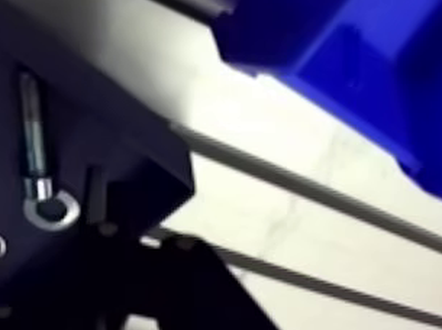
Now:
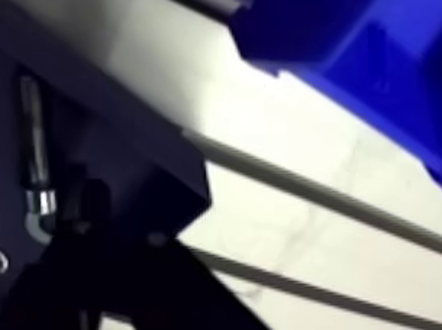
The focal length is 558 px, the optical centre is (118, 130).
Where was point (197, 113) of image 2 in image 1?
[184, 107]
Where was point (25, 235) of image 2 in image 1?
[23, 220]
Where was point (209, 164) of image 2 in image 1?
[194, 155]
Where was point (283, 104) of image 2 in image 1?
[265, 100]
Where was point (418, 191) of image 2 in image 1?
[393, 182]
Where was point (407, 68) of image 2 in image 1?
[381, 69]
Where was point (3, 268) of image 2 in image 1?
[1, 251]
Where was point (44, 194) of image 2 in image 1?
[41, 182]
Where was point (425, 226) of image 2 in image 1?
[402, 217]
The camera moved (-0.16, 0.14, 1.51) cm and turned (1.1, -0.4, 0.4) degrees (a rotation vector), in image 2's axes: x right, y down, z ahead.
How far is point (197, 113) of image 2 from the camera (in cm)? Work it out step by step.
In image 1: (184, 107)
Lens distortion: small
Without the rotation = (184, 107) rotated by (-1.1, 0.4, -0.4) degrees = (188, 117)
Disparity in x = 188 - 197 = -9 px, too small to triangulate
Estimated depth ≈ 19.6 cm
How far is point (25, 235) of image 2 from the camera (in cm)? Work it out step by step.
In image 1: (23, 220)
Lens distortion: small
Without the rotation = (23, 220) rotated by (-1.1, 0.4, -0.4) degrees = (27, 232)
Disparity in y = 232 - 235 = -3 px, too small to triangulate
Estimated depth ≈ 21.9 cm
